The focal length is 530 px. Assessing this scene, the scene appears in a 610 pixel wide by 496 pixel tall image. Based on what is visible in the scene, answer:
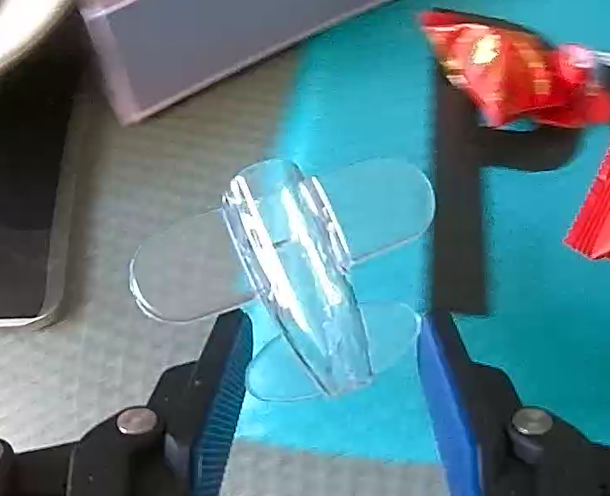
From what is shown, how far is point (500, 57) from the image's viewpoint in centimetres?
18.8

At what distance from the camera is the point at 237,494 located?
0.481 ft

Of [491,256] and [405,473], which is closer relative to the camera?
[405,473]

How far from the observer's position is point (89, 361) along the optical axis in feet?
0.54

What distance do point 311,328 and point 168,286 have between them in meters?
0.03

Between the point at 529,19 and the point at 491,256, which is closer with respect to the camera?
the point at 491,256

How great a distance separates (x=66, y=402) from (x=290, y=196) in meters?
0.11

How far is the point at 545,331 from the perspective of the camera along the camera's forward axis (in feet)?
0.54

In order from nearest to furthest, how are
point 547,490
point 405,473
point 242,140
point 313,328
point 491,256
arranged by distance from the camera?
1. point 547,490
2. point 313,328
3. point 405,473
4. point 491,256
5. point 242,140

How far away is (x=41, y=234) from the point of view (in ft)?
0.60

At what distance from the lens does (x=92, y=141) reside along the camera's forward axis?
0.672ft

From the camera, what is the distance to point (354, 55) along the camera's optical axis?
226mm

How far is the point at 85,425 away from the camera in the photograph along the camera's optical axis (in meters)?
0.16

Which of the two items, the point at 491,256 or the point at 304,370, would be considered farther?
the point at 491,256

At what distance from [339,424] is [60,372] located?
0.09 meters

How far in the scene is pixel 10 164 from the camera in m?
0.20

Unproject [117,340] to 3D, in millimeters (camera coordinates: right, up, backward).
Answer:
(-63, -32, -168)

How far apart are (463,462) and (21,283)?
0.541ft

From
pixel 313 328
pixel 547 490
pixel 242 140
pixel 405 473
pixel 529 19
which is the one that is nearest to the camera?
pixel 547 490

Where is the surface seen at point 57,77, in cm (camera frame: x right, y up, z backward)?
(-11.8, 7.6, -21.8)

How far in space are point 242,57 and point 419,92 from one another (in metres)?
0.08

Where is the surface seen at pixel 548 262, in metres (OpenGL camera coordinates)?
(0.088, -0.007, -0.178)

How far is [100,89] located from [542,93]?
0.19 metres
